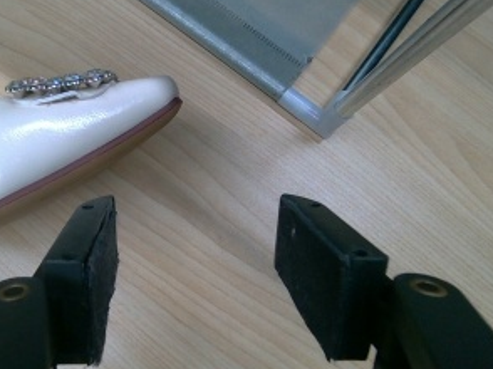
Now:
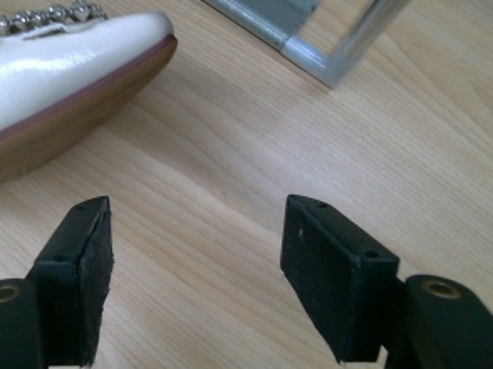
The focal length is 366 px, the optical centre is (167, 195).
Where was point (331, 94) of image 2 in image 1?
[323, 144]
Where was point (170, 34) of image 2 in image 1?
[175, 97]
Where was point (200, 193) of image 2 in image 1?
[197, 236]
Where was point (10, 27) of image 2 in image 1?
[27, 92]
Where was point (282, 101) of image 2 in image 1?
[277, 149]
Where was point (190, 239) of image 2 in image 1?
[186, 279]
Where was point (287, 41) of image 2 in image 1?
[284, 93]
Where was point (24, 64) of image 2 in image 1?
[39, 128]
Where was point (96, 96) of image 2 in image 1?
[105, 156]
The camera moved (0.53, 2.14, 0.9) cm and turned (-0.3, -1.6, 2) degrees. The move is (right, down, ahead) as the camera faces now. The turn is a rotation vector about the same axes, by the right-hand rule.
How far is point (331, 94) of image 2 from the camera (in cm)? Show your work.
Same point in image 1: (323, 144)
Lens distortion: small
Without the rotation = (323, 144) rotated by (0.3, 1.6, -2) degrees = (333, 136)
Shift in y = 136 − 94 = 42 px
Pixels from centre = 136 − 195 = -59 px
Depth = (focal length × move down − pixels from centre × move ahead) ÷ shift = (366 × 2.14 − (-59) × 0.9) ÷ 42 = (783.24 − (-53.1)) ÷ 42 = 836.34 ÷ 42 = 19.9 cm
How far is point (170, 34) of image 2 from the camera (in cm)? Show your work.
Same point in image 1: (175, 97)
Lens distortion: small
Without the rotation = (175, 97) rotated by (0.3, 1.6, -2) degrees = (182, 94)
Shift in y = 94 − 34 = 60 px
Pixels from centre = 94 − 195 = -101 px
Depth = (focal length × move down − pixels from centre × move ahead) ÷ shift = (366 × 2.14 − (-101) × 0.9) ÷ 60 = (783.24 − (-90.9)) ÷ 60 = 874.14 ÷ 60 = 14.6 cm
